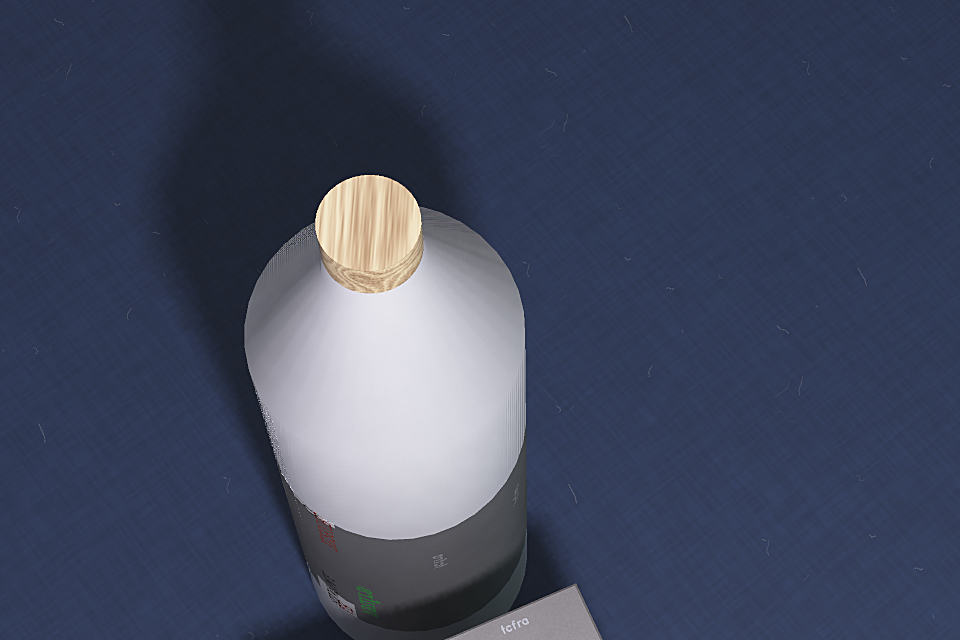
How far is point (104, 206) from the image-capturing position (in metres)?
1.018

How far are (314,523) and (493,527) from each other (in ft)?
0.208

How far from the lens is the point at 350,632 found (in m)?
0.935

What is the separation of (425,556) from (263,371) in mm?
119

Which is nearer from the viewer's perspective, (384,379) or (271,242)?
(384,379)

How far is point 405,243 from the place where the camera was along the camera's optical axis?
66.6 cm

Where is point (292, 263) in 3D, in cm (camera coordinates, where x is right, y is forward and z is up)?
(-5.7, 71.7, 1.7)

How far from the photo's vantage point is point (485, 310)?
71.9 cm

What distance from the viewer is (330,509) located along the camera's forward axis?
0.783 meters

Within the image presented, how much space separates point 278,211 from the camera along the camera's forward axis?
1.016 meters

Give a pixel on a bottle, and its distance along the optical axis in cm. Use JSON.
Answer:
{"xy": [396, 412], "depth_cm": 71.1}

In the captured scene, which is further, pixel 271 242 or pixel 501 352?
pixel 271 242

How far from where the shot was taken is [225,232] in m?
1.012

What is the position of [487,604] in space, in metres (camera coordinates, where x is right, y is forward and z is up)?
(0.003, 0.906, -0.109)

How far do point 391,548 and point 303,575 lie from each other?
15.6 centimetres

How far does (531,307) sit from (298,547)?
0.464ft

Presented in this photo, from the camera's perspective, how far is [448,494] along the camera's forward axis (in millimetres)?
765

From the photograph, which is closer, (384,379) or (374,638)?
(384,379)
